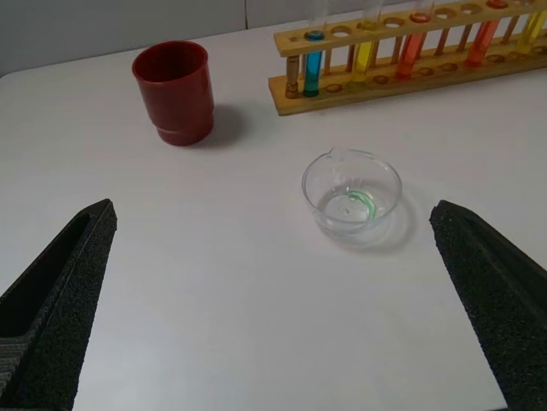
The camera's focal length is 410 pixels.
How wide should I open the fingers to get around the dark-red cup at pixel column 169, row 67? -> 7.3 centimeters
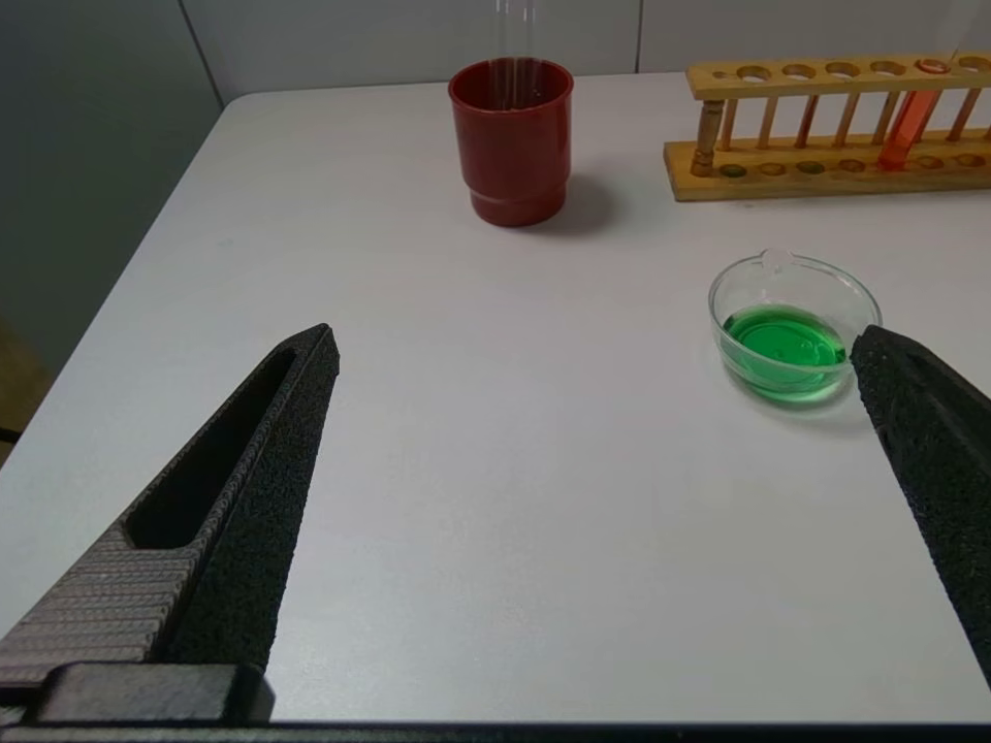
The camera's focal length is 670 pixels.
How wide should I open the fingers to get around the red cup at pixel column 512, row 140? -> 7.3 centimeters
